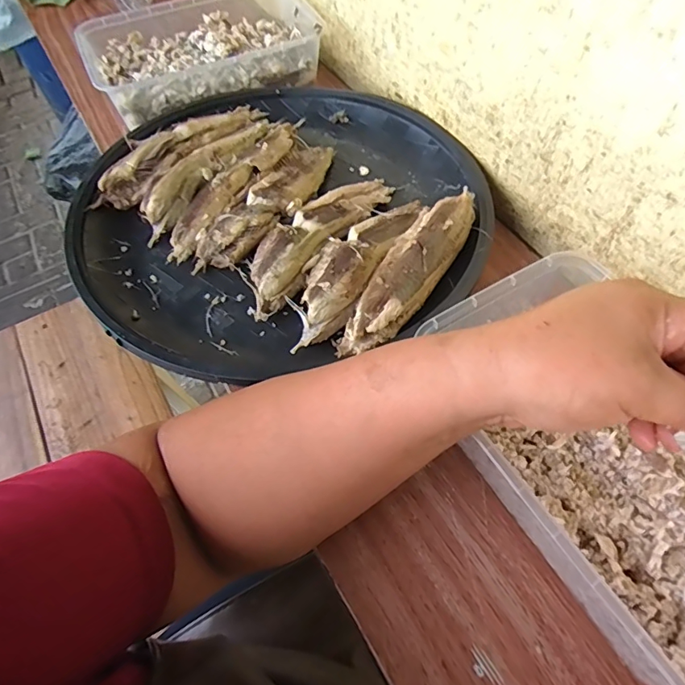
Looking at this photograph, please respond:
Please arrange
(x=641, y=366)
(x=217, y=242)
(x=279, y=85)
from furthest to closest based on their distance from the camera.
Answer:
(x=279, y=85) → (x=217, y=242) → (x=641, y=366)

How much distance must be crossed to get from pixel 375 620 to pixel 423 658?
0.034 meters

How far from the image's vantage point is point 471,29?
15.92 inches

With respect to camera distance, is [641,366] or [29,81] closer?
[641,366]

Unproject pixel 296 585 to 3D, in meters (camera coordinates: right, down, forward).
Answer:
(-0.048, 0.250, 0.491)

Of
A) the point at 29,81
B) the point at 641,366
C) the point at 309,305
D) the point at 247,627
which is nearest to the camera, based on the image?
the point at 641,366

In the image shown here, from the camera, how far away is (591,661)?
0.937 ft

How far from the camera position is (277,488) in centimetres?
26.1

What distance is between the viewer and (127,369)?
0.746 metres

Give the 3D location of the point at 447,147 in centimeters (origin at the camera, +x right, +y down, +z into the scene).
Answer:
(10.7, -19.8, 48.3)

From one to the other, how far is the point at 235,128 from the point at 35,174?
152.8 centimetres

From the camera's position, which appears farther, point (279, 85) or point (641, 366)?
point (279, 85)

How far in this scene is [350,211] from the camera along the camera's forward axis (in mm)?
431

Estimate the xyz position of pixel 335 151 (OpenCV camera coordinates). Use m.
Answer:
(-0.007, -0.204, 0.511)

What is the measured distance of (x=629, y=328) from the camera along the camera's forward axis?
209 millimetres

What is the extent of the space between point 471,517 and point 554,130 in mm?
306

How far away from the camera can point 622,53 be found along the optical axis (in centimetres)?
30.8

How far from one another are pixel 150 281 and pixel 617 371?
0.355m

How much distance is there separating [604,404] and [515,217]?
30.2cm

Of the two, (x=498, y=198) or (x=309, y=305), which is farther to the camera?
(x=498, y=198)

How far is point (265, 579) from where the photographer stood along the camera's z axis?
1.592 ft

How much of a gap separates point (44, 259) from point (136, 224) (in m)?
1.241

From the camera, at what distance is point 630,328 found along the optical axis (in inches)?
8.22
